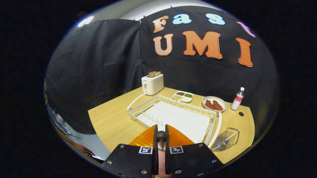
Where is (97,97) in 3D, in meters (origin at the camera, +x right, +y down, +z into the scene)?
(-0.762, 0.068, 0.748)

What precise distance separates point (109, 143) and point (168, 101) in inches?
18.42

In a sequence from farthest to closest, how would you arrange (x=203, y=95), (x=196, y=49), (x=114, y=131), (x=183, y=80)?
(x=183, y=80)
(x=203, y=95)
(x=196, y=49)
(x=114, y=131)

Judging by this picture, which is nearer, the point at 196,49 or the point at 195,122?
the point at 195,122

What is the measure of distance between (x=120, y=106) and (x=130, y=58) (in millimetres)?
705

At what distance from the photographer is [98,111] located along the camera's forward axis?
1.428 feet

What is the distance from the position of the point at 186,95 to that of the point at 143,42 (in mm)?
926

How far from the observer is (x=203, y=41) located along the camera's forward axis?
467mm

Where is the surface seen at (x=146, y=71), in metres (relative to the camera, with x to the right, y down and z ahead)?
(-0.190, -0.316, 1.032)

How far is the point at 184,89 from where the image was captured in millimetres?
799

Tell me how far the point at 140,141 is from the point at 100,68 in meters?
0.958

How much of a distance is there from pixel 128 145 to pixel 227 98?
2.526 feet

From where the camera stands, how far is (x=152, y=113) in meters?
0.439

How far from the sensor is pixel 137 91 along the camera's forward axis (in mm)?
730

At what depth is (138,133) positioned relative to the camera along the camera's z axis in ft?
1.021

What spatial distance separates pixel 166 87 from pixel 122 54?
702 millimetres

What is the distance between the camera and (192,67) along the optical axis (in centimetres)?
65.2

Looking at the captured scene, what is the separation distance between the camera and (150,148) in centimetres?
6.4

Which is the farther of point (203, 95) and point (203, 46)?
point (203, 95)

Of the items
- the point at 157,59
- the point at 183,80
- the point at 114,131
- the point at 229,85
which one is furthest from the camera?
the point at 157,59

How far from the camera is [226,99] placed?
541mm

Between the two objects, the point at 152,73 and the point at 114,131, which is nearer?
the point at 114,131

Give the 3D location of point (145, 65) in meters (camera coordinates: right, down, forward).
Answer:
(-0.208, -0.410, 0.997)
